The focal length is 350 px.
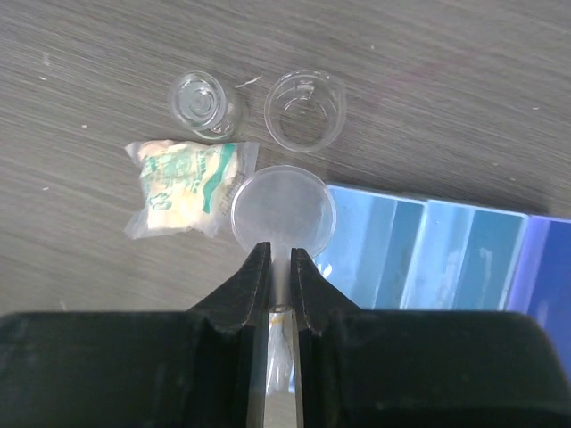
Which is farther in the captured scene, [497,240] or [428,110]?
[428,110]

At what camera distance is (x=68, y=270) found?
13.62 inches

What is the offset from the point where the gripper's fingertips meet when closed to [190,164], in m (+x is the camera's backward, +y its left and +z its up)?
(-0.154, 0.081, 0.061)

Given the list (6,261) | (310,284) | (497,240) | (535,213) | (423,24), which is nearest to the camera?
(310,284)

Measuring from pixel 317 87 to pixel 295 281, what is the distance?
24.6 centimetres

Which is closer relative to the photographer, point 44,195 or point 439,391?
point 439,391

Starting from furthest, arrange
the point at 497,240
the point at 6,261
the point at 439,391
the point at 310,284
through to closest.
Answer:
the point at 6,261 > the point at 497,240 > the point at 310,284 > the point at 439,391

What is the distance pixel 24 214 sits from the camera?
13.32 inches

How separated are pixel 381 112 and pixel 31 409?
1.050ft

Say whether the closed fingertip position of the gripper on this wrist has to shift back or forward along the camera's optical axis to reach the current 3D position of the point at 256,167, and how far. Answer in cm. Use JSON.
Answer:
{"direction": "forward", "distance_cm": 17.4}

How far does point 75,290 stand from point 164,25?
269mm

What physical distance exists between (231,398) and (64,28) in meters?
0.369

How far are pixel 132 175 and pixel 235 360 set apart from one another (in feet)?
1.036

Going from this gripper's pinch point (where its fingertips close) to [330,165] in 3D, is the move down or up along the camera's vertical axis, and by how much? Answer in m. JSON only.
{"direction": "up", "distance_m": 0.062}

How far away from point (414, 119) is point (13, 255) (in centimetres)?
40.9

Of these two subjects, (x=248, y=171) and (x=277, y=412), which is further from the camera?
(x=277, y=412)

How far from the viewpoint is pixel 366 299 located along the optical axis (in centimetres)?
33.7

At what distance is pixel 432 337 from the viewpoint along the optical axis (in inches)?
1.28

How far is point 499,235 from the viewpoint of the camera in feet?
0.900

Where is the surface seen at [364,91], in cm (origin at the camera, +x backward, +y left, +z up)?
(-30.9, -6.9, 10.8)

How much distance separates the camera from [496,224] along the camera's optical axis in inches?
11.05

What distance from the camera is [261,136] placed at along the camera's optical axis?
31.9 cm

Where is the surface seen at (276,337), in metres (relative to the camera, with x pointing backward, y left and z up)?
(-0.336, 0.010, -0.119)

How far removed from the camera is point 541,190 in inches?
12.47

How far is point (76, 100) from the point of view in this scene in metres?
0.319

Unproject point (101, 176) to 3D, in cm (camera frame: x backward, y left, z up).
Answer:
(-33.0, 17.6, 3.6)

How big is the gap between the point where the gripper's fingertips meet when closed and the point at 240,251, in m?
0.193
